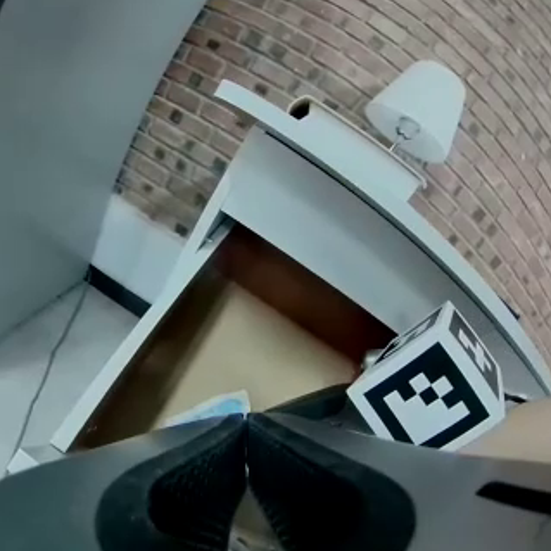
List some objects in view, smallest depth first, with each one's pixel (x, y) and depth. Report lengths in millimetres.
1. black and white marker cube: [437, 386]; 113 mm
2. white table lamp: [420, 111]; 393 mm

